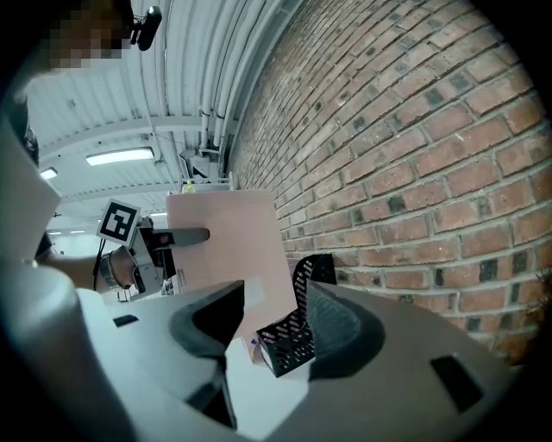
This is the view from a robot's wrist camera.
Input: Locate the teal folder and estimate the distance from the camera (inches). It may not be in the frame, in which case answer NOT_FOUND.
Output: NOT_FOUND
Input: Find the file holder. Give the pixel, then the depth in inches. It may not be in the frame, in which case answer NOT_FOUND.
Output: column 297, row 336, 10.7 in
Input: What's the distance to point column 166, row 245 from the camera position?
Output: 7.0 in
